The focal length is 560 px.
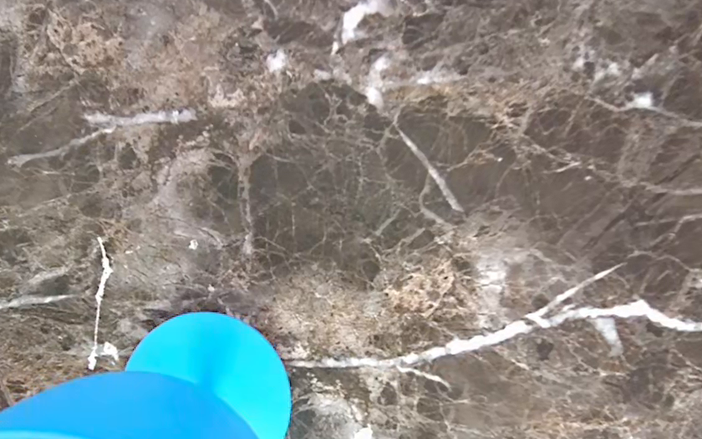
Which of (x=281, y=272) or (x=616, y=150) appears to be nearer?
(x=281, y=272)

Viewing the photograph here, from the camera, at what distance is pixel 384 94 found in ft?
0.843

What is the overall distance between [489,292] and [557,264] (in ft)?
0.107

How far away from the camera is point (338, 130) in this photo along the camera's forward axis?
0.833ft

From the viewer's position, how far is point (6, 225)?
0.232 metres

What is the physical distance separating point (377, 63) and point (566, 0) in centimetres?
8.4

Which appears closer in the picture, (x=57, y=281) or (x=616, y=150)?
(x=57, y=281)

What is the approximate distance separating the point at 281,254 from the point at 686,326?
190mm

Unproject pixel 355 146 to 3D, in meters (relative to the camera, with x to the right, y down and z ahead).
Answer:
(0.001, -0.028, 0.255)

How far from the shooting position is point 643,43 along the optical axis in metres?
0.273

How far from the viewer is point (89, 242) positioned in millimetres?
237

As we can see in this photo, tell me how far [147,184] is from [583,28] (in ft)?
0.651

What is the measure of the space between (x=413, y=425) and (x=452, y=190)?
0.101 meters

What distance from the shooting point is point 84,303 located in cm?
23.6

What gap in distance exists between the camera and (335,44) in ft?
0.836

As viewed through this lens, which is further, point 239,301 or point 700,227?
point 700,227

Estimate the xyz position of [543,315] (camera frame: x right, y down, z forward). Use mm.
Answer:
(87, 43, 265)

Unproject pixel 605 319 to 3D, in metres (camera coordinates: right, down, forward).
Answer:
(0.115, 0.044, 0.269)

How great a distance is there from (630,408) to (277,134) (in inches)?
7.94

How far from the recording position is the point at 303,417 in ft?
0.815

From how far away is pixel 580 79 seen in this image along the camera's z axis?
269mm
